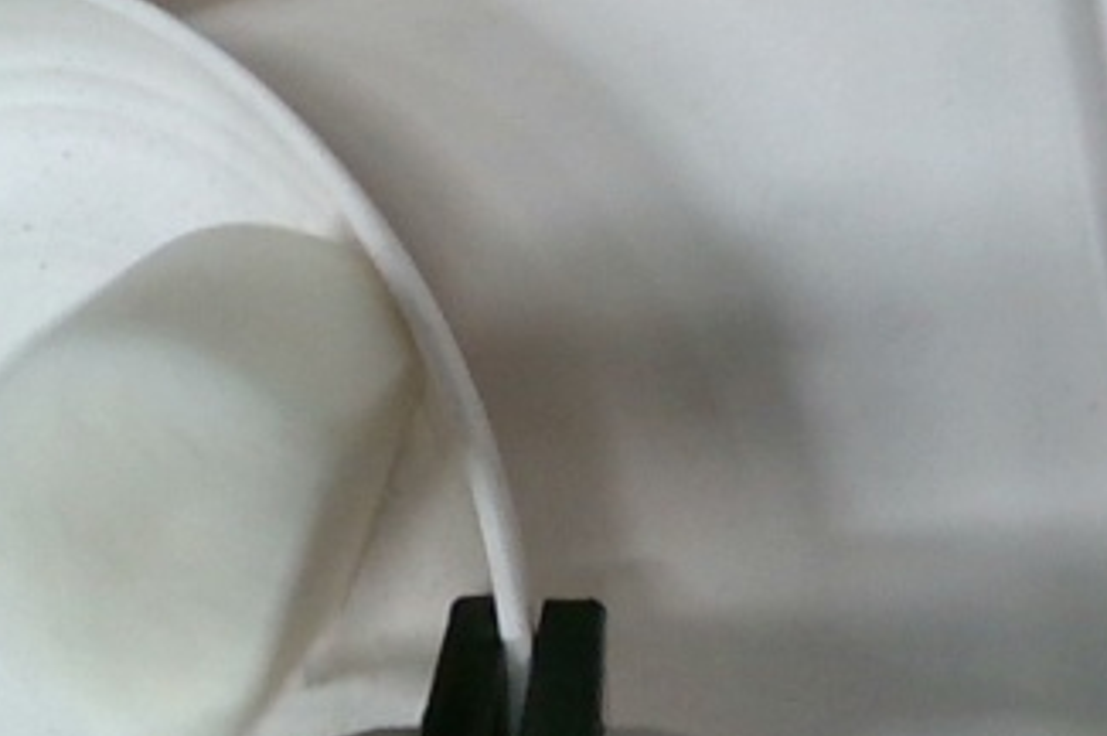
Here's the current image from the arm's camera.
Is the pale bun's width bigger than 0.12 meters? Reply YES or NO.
NO
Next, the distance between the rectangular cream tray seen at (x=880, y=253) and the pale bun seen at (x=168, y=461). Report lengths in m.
0.093 meters
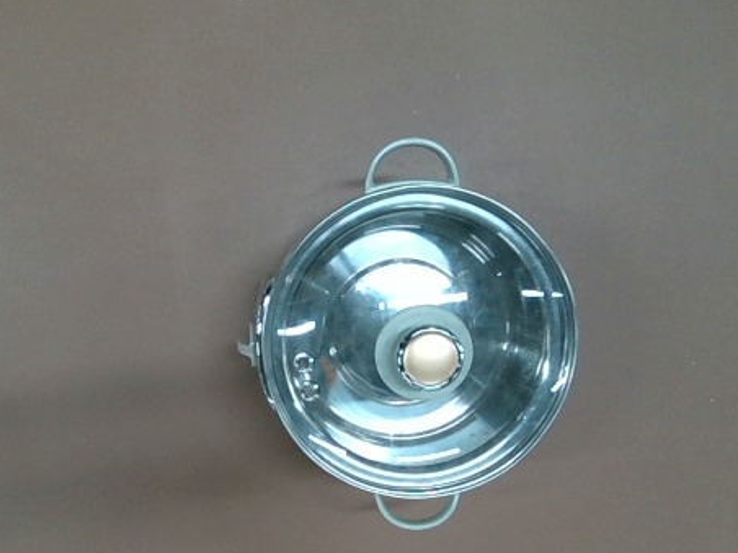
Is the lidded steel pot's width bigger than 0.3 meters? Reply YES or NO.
NO
